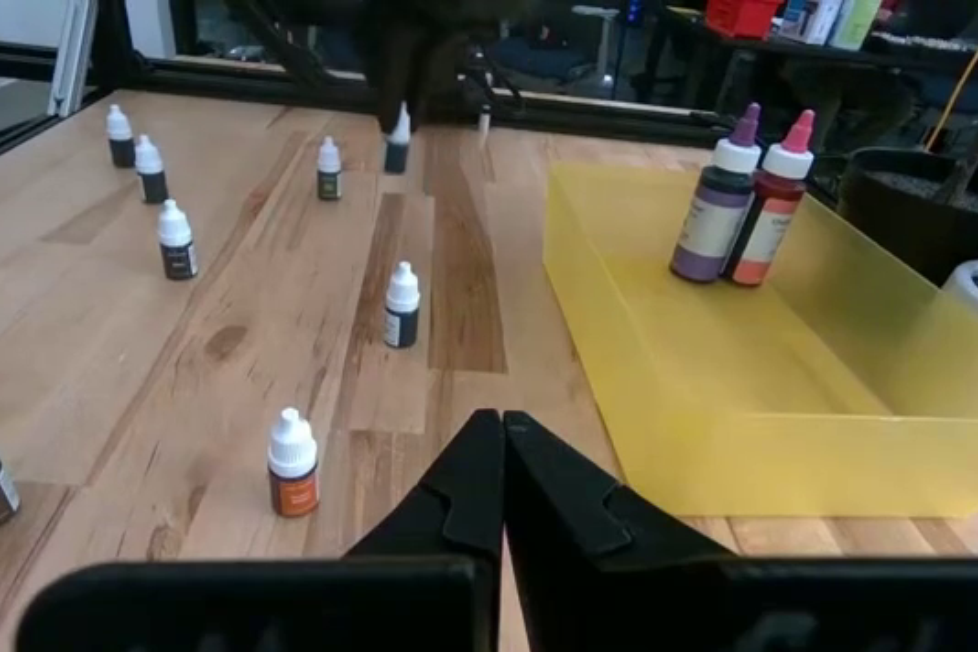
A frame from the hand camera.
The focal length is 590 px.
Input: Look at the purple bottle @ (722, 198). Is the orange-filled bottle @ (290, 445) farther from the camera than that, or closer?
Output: closer
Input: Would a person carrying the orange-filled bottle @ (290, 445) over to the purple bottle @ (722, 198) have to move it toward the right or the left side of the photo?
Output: right
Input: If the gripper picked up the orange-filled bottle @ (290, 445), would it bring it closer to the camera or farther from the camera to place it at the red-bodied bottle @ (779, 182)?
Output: farther
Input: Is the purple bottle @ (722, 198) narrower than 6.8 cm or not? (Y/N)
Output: Y
